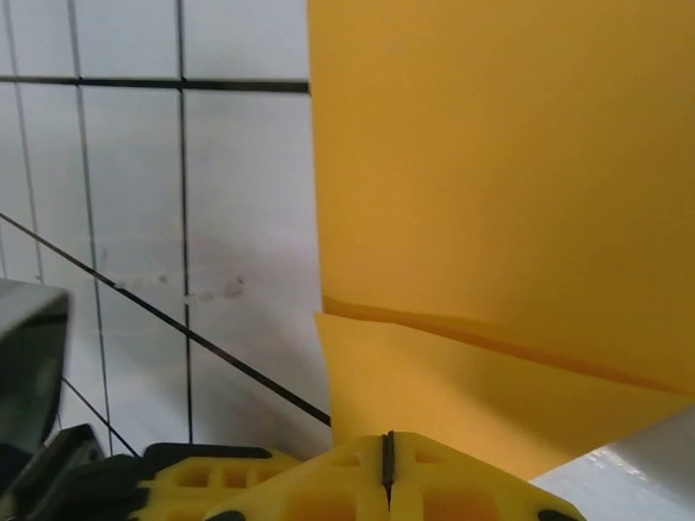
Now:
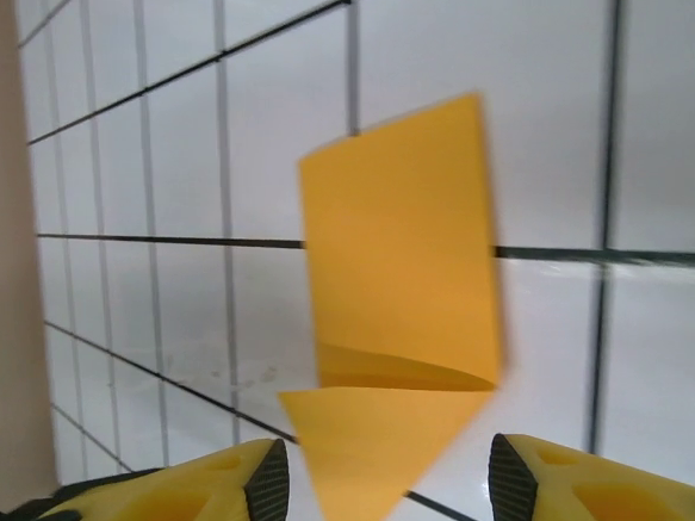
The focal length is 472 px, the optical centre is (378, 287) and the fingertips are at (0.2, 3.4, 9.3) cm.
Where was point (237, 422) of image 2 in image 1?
[189, 344]
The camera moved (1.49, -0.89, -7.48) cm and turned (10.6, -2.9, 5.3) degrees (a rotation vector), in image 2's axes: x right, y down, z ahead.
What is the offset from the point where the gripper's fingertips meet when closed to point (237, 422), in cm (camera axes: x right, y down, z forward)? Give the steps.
In image 1: (189, 344)
Lens distortion: small
Without the rotation = (189, 344) rotated by (-10.6, 2.9, -5.3) degrees = (219, 451)
Disparity in y = 451 - 422 = 29 px
Pixels from centre = 451 - 287 = 164 px
Depth = (focal length × move down - pixels from centre × move ahead) / disparity = (472 × (-0.89) - 164 × (-7.48)) / 29 = (-420.08 - (-1226.72)) / 29 = 806.64 / 29 = 27.8 cm
Right of the camera = (x - centre x) × depth / focal length = (237 - 378) × 27.8 / 472 = -8.3 cm
Down from the camera = (y - centre y) × depth / focal length = (422 - 287) × 27.8 / 472 = 8.0 cm
Offset = (right, down, depth) - fingertips = (-8.3, 8.0, 27.8) - (0.2, 3.4, 9.3) = (-8.5, 4.6, 18.5) cm
Between the fingers? no
